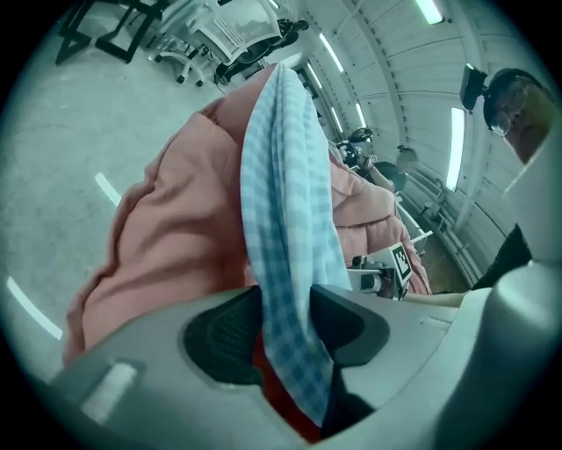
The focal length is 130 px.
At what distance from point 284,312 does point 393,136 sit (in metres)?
4.302

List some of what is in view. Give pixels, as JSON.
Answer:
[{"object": "checked cloth", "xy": [285, 192]}]

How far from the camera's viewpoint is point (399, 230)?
1.414 feet

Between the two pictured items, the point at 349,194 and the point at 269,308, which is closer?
the point at 269,308

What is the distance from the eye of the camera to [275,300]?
0.336ft

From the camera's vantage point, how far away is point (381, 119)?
2583 millimetres

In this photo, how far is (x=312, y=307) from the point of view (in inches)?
3.79

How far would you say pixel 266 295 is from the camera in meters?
0.102

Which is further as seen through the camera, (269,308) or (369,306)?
(269,308)

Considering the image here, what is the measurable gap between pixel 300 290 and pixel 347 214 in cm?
43.6

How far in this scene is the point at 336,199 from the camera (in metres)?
0.440

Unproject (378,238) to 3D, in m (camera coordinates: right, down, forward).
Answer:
(0.357, 0.071, 0.440)

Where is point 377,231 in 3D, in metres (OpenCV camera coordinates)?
(0.360, 0.045, 0.456)

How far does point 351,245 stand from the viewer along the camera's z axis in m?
0.434

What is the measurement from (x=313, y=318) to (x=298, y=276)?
1.71 inches

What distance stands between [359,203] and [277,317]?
50.1cm

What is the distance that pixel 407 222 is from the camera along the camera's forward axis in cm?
197.5
